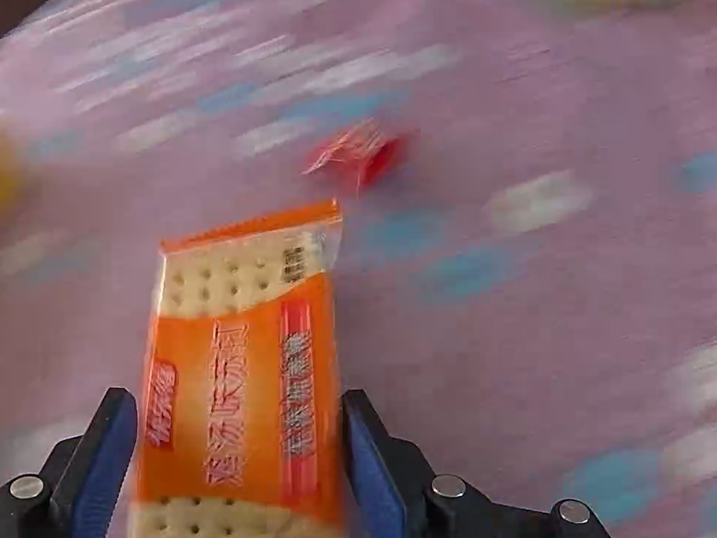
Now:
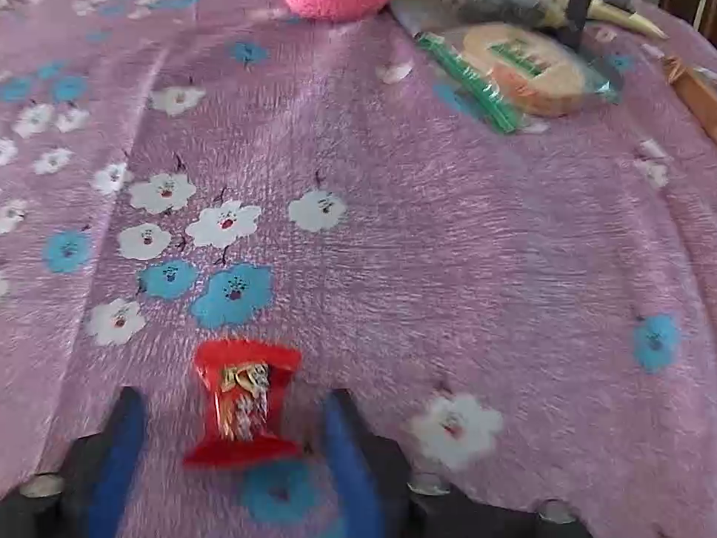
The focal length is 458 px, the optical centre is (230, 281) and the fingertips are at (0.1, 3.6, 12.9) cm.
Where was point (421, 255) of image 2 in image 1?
[506, 102]
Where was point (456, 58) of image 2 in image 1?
out of view
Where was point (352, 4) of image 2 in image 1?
out of view
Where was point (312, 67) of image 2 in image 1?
out of view
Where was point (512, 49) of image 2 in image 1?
out of view
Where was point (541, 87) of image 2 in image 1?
out of view
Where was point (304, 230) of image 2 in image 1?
[407, 83]
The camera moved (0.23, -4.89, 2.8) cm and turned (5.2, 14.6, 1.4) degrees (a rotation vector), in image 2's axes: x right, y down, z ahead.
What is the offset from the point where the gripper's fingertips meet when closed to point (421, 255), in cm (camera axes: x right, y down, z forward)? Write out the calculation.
Match in image 1: (506, 102)
Lens distortion: too large to triangulate
Depth ~ 14.5 cm
Right of the camera ~ 6.5 cm
Down from the camera ~ -0.9 cm
From the fingertips = (right, down, depth) - fingertips = (6.5, -0.9, 14.5) - (0.1, 3.6, 12.9) = (6.4, -4.5, 1.6) cm
If I closed now, would that point be between the fingertips? no
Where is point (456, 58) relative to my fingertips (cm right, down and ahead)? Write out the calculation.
Match in image 1: out of view, so can't triangulate
Depth ~ 19.7 cm
Right of the camera ~ 11.8 cm
Down from the camera ~ -11.6 cm
From the fingertips = (right, down, depth) - fingertips = (11.8, -11.6, 19.7) - (0.1, 3.6, 12.9) = (11.7, -15.2, 6.8) cm
If I closed now, would that point be between the fingertips? no
